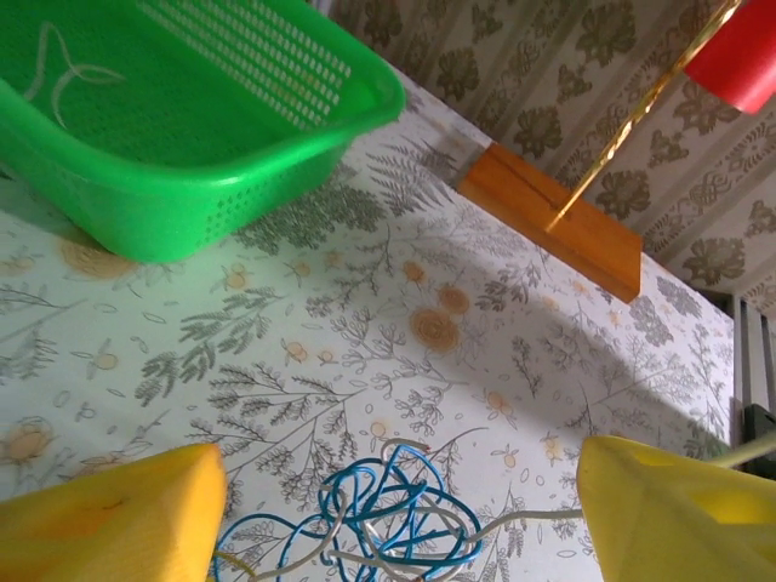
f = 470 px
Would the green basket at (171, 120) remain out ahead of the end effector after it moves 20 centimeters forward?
yes

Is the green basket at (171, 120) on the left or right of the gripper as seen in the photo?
left

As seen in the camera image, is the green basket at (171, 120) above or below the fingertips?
above

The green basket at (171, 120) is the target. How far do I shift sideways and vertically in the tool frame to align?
17.7 centimeters left and 3.2 centimeters up

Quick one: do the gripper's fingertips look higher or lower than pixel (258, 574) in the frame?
higher

